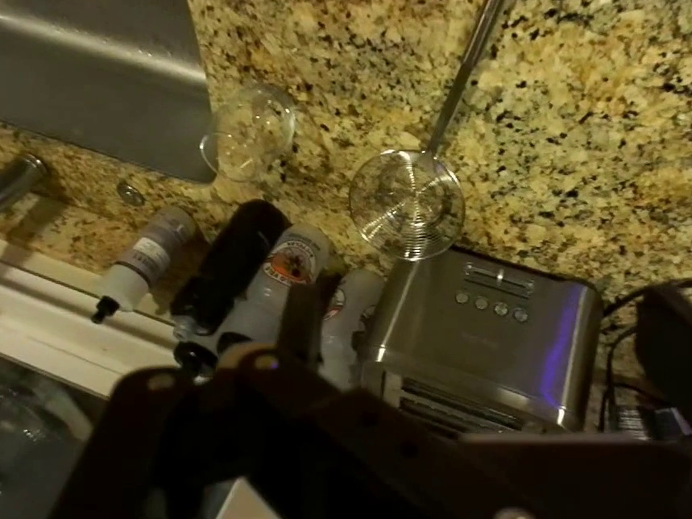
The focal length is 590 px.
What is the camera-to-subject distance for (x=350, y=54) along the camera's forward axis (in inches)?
24.49

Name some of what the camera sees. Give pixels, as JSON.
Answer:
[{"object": "wire strainer", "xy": [407, 205]}]

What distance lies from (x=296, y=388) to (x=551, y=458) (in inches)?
1.78

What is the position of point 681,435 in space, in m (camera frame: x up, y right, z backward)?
(-0.219, 0.416, -0.717)

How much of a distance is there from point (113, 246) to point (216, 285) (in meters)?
0.34

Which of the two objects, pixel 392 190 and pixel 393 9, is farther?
pixel 392 190

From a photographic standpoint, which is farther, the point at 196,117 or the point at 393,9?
the point at 196,117

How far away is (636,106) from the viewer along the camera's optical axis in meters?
0.54

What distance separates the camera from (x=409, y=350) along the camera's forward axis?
2.140 feet

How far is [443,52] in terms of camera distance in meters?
0.58

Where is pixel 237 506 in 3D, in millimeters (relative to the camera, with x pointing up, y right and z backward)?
(-324, -142, -780)

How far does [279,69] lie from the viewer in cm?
67.3

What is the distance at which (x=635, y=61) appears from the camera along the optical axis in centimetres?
51.1

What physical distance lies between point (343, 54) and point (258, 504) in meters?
0.57

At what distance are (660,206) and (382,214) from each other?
1.069ft

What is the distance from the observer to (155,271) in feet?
2.96

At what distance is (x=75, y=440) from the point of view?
103.5 centimetres

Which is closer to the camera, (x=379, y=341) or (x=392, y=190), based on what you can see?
(x=379, y=341)
